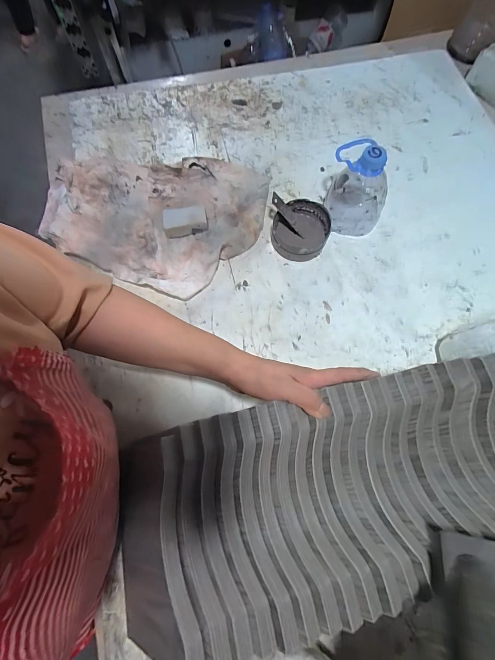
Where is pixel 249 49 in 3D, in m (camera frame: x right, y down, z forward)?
(0.010, -1.364, 1.479)

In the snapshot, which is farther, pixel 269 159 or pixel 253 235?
pixel 269 159

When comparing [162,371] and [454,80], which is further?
[454,80]

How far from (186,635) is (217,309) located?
365 mm

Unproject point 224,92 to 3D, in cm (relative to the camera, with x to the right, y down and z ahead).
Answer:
(-5.1, -51.4, 65.8)

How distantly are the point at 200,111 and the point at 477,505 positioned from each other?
785 mm

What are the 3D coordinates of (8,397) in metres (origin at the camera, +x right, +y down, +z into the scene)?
(-0.153, 0.043, 0.195)

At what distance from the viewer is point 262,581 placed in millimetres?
270

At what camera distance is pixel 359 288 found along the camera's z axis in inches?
19.38

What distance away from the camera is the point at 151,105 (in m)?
0.638

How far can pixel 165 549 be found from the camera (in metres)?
0.284

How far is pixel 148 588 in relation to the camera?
0.995 ft

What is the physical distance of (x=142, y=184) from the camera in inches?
21.33

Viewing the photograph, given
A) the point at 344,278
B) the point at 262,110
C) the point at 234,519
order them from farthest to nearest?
the point at 262,110
the point at 344,278
the point at 234,519

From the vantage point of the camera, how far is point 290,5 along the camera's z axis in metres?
1.344

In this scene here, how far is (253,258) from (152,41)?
5.205 ft

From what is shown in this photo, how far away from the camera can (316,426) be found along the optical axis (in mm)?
305

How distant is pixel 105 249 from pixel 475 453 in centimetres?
57.2

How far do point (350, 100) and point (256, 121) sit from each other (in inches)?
8.19

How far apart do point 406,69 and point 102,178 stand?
69.0cm

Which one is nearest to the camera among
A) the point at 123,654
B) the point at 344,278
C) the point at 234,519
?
the point at 234,519

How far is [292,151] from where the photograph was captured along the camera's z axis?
1.965 feet

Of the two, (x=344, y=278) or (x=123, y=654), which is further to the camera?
(x=344, y=278)
